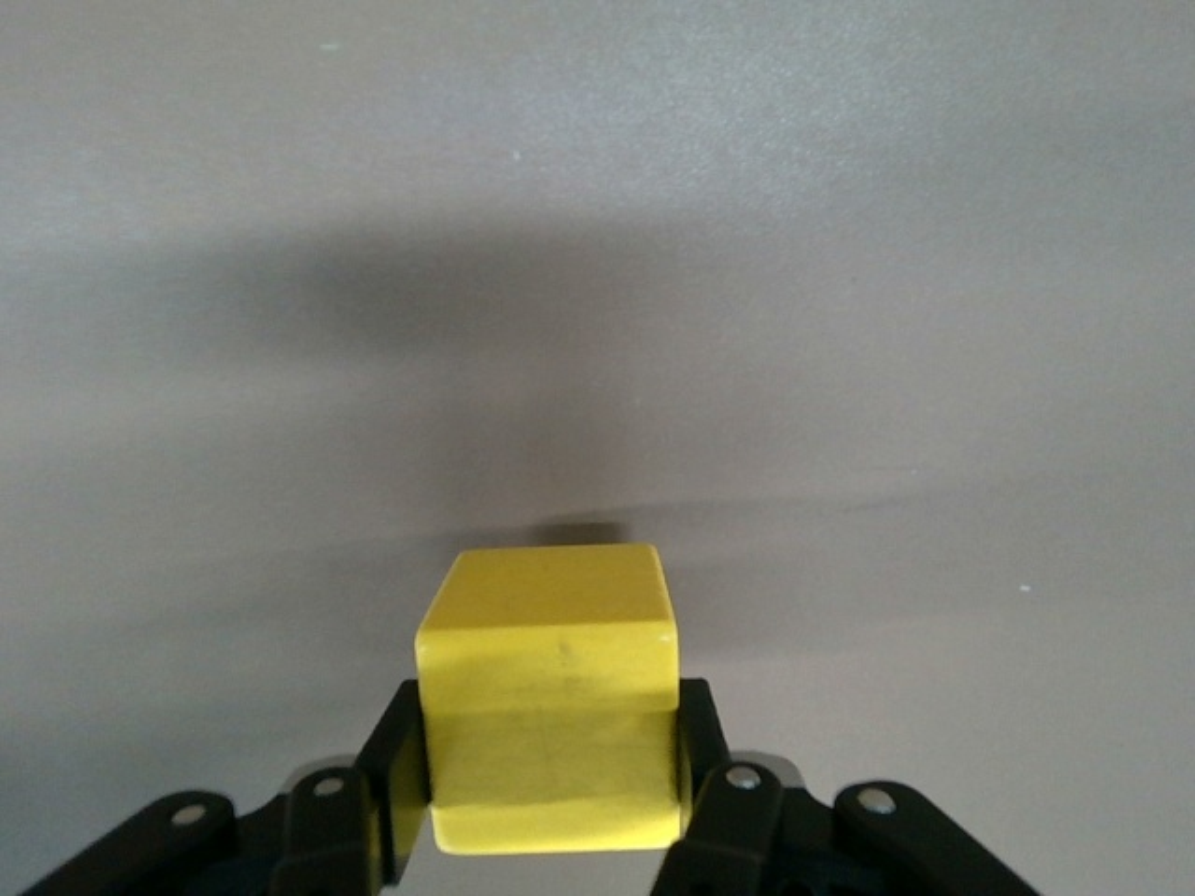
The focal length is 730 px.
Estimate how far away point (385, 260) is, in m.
0.176
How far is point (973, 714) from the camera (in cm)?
22.3
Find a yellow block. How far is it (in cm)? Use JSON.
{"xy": [546, 702], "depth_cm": 13.7}
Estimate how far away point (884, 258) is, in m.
0.178
